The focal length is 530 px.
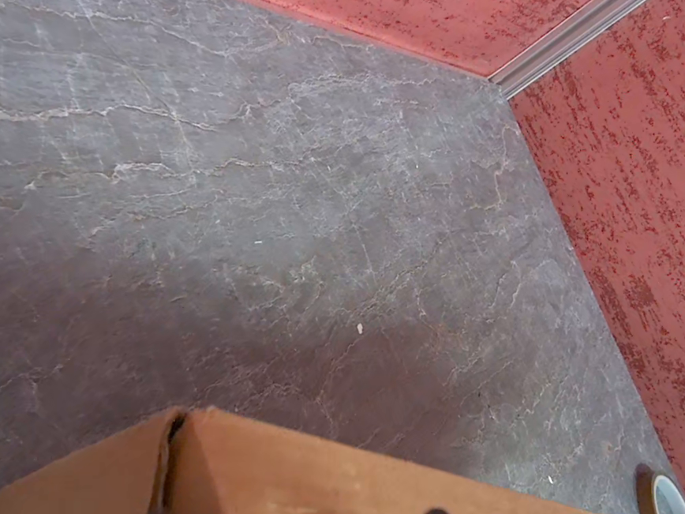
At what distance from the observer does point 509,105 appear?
0.776m

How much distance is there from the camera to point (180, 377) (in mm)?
286

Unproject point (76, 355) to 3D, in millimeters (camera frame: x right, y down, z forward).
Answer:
(-131, 45, 252)

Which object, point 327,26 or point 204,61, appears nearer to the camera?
point 204,61

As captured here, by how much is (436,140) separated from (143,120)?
35.0 cm

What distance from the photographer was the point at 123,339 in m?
0.271

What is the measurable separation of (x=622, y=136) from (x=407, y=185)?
40.0 cm

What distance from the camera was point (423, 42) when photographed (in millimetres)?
674

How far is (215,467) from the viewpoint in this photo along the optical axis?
0.321ft

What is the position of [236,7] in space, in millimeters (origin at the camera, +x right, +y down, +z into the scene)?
(-91, -198, 439)

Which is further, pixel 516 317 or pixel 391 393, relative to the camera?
pixel 516 317

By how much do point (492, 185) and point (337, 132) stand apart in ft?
0.813

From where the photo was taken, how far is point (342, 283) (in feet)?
1.324

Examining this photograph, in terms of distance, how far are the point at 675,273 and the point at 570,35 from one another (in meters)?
0.327

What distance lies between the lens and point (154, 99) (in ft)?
1.127

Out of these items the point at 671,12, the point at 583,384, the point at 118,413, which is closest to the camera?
the point at 118,413

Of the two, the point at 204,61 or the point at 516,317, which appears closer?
the point at 204,61

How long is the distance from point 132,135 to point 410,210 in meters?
0.269

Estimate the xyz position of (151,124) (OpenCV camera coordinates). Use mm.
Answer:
(-125, -81, 334)

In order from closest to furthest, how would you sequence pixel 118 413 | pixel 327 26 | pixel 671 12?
pixel 118 413
pixel 327 26
pixel 671 12

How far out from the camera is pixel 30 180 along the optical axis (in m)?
0.266

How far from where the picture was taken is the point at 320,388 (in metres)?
0.352

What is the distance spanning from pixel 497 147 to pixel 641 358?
1.088ft
